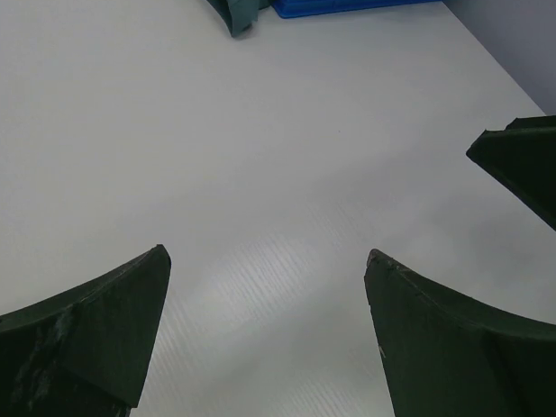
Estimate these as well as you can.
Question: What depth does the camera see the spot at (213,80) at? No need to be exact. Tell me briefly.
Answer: The scene depth at the spot at (213,80) is 374 millimeters.

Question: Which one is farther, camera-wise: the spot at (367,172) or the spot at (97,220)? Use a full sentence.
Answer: Of the pair the spot at (367,172) and the spot at (97,220), the one farther out is the spot at (367,172).

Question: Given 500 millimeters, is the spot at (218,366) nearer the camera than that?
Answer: yep

